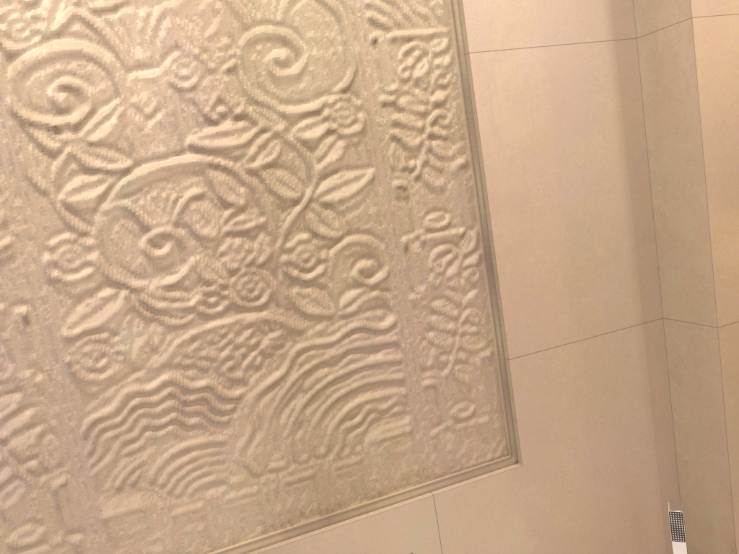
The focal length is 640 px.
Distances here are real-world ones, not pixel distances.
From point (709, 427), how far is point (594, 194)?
585 millimetres

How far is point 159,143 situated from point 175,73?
127mm

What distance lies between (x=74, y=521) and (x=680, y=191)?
4.48ft

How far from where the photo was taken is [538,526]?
4.68 feet

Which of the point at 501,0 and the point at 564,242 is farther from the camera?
the point at 564,242

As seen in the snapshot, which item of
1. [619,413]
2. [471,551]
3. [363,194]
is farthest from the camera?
[619,413]

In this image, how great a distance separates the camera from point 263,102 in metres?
1.17

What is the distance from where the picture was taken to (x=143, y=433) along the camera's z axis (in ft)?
3.78

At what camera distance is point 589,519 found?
1.48m

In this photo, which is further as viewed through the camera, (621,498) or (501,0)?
(621,498)

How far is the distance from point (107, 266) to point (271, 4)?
56 centimetres

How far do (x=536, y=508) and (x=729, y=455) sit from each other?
44 centimetres

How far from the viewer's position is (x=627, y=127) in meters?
1.43

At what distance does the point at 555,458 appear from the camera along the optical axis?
143 centimetres

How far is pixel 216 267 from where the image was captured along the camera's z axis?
1.17m

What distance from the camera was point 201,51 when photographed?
3.72 ft

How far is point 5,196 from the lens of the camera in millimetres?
1048

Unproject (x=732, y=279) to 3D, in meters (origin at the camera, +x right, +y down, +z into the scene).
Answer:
(0.77, 0.01, 1.37)

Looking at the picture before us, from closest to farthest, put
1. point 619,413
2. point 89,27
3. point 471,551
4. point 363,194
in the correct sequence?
point 89,27, point 363,194, point 471,551, point 619,413

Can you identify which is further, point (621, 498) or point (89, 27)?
point (621, 498)

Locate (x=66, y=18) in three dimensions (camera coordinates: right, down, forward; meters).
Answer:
(-0.50, -0.43, 1.06)

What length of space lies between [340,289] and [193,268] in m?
0.28

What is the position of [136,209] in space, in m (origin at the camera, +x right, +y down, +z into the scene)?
(-0.41, -0.12, 1.12)
